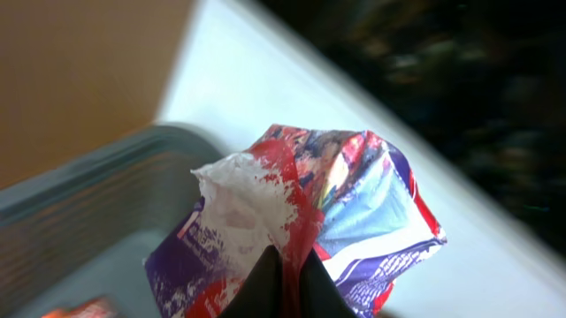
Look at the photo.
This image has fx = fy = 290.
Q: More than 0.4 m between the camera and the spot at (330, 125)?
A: Yep.
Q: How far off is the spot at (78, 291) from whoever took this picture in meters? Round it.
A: 0.43 m.
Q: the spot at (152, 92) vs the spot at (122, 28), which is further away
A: The spot at (152, 92).
